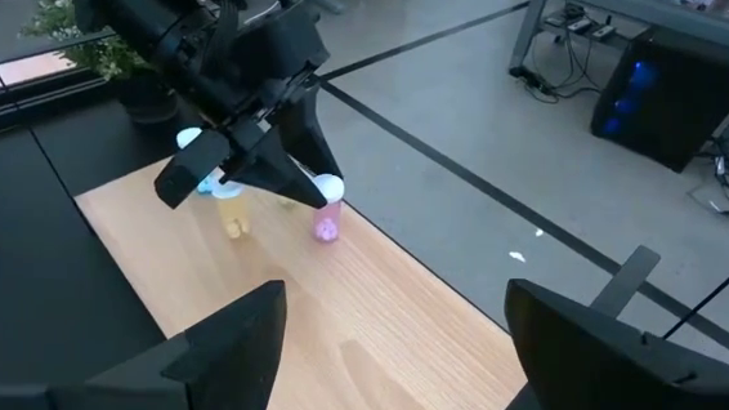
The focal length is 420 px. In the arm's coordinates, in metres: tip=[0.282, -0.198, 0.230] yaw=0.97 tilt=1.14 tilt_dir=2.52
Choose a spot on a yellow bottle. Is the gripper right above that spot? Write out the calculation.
Yellow bottle: at (238, 219)
Going straight down, the gripper lands: below the image
Gap right in the image: about -0.105 m
Gap up in the image: about 0.194 m
Image right, in the arm's axes = (cos(yaw), sin(yaw)) = (cos(0.97), sin(0.97)) = (0.565, 0.825)
Image up, in the arm's axes = (-sin(yaw), cos(yaw)) = (-0.825, 0.565)
Move = gap right * image right + gap up * image up = -0.105 * (0.565, 0.825) + 0.194 * (-0.825, 0.565) = (-0.219, 0.023) m
Goal = tip + move = (0.282, -0.198) + (-0.219, 0.023) = (0.063, -0.175) m
Distance to move = sqrt((-0.219)^2 + 0.023^2) = 0.220 m
Lined up (within 0.02 m)? 0.220 >= 0.02, so no
